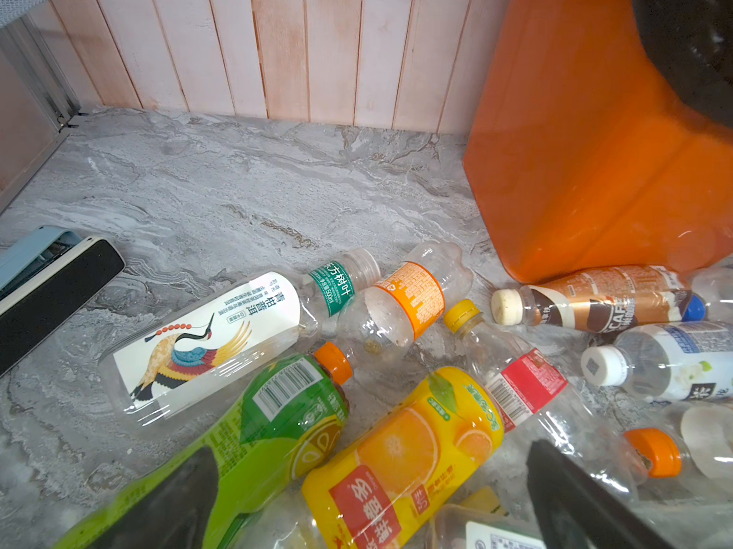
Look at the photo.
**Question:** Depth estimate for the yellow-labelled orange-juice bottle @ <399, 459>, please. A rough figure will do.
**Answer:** Roughly 18 cm

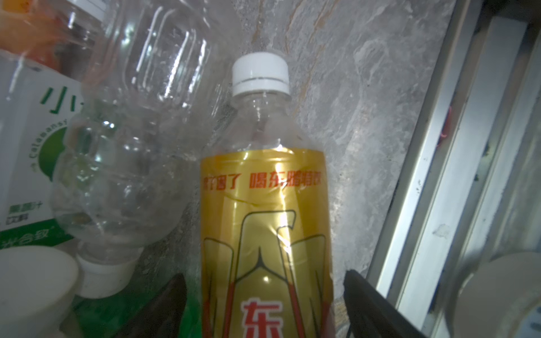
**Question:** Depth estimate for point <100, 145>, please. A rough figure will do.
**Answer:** Roughly 9 cm

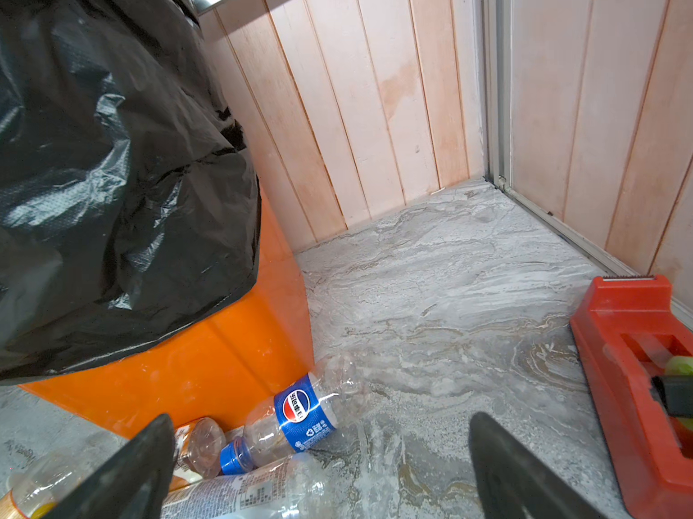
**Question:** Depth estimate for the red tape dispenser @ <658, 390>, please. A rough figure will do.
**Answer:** Roughly 21 cm

